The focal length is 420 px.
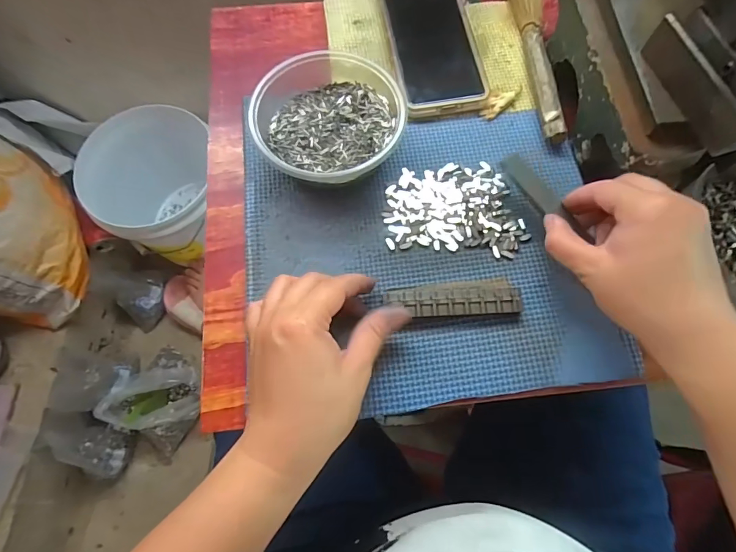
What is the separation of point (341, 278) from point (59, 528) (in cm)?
93.4

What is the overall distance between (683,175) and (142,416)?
89.0 cm

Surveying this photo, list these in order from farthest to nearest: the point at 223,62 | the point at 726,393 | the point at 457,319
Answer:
the point at 223,62 > the point at 457,319 > the point at 726,393

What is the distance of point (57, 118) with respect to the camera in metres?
0.88

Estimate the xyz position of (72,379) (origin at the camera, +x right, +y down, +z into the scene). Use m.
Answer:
(-0.589, 0.206, 0.862)

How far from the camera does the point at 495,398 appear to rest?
29.4cm

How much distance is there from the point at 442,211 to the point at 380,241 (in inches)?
2.14

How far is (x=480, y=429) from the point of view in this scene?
18.26 inches

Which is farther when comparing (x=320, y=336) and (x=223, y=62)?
(x=223, y=62)

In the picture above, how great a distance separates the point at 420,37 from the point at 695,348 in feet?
1.08

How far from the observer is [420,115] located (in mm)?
363

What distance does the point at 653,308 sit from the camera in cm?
23.8

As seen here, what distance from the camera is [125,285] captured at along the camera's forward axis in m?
0.96

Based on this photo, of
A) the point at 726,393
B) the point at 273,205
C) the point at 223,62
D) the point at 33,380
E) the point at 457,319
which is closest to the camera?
the point at 726,393

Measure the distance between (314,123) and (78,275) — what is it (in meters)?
0.70

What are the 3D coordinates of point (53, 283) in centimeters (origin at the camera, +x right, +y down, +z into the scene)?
(-55.6, 1.3, 76.6)

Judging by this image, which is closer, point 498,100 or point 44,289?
point 498,100

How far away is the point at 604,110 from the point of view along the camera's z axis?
11.87 inches

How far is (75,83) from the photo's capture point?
849mm

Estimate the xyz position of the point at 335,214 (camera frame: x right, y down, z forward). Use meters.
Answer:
(-0.025, -0.049, 0.338)

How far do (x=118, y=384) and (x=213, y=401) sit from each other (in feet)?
2.33

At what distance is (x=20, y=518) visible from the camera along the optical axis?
29.54 inches

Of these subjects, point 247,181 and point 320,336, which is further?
point 247,181
